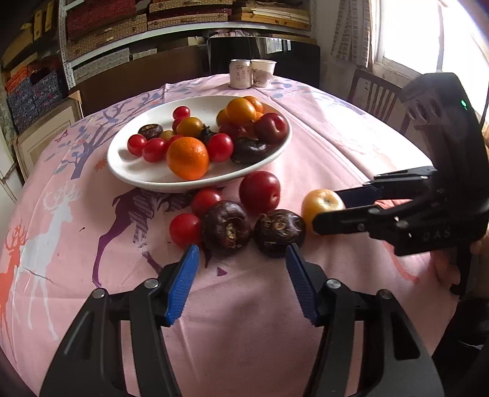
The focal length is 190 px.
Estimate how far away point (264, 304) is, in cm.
12.0
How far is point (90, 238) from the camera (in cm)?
15.2
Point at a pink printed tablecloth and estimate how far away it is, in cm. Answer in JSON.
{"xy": [321, 146], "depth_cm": 25.6}
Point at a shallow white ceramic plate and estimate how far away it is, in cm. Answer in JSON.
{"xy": [137, 174], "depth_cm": 20.2}
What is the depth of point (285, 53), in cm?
105.2
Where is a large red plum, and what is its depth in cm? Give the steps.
Location: (260, 190)
Edge pixels: (239, 198), (280, 186)
Apparent size = sqrt((280 - 239)^2 + (198 - 186)^2) = 43 px
Physical size ≈ 3.7 cm
Depth = focal length * physical size / apparent size = 190 * 3.7 / 43 = 16.3 cm
